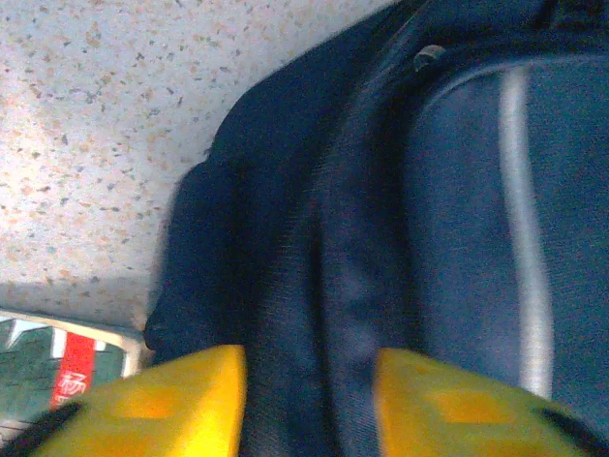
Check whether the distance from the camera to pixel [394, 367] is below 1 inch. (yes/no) No
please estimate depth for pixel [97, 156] The camera is 161 millimeters from pixel [97, 156].
